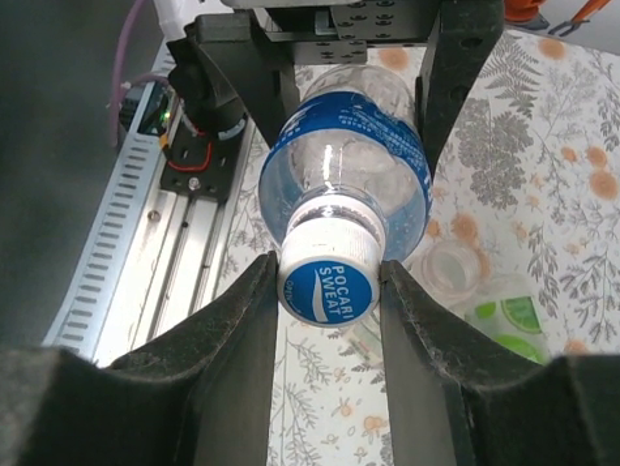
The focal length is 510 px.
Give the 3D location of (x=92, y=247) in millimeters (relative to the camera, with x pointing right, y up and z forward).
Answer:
(-208, -13, 502)

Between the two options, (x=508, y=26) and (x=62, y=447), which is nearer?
(x=62, y=447)

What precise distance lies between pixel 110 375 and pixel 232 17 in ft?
0.551

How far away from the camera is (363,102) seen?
0.186 metres

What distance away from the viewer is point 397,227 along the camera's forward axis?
0.580 feet

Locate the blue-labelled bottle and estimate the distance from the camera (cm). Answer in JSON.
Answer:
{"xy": [354, 161], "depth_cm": 17.0}

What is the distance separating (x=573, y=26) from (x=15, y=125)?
0.766 meters

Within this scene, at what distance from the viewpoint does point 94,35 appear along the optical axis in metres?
0.598

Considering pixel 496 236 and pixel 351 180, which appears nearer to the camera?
pixel 351 180

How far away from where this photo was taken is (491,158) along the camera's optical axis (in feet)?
1.978

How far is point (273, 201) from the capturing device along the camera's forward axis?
0.599 feet

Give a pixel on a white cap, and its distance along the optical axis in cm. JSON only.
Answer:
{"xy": [330, 274], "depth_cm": 12.8}

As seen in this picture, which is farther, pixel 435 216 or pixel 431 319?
pixel 435 216

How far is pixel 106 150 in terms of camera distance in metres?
0.544

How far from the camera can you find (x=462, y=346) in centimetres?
8.2

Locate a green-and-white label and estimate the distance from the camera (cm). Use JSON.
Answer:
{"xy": [511, 321], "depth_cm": 46.5}

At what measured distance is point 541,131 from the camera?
24.78 inches

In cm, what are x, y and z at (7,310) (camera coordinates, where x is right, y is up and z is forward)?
(-26.9, -6.8, 47.2)

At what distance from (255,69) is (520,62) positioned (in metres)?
0.589

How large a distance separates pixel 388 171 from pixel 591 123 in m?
0.597
